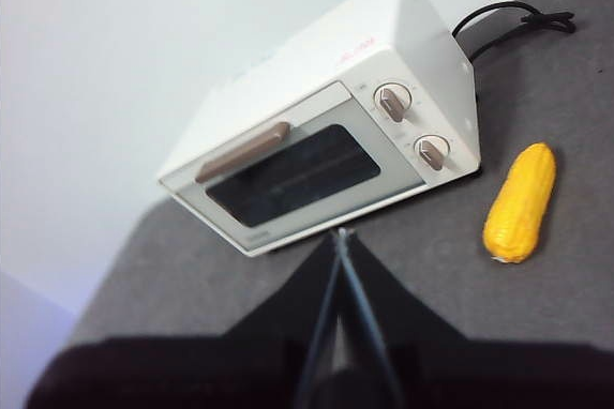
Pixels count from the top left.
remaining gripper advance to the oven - 37.2 centimeters.
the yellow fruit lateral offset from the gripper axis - 16.1 centimeters right.
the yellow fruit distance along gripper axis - 27.6 centimeters.
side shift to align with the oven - 3.0 centimeters left.
